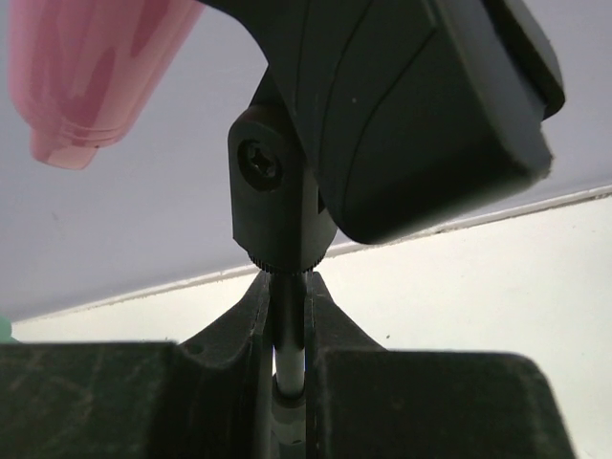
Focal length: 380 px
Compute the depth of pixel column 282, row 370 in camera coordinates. 12.3 centimetres or so.
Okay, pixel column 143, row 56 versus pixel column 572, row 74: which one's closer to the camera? The nearer one is pixel column 143, row 56.
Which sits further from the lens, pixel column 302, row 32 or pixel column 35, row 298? The more distant is pixel column 35, row 298.
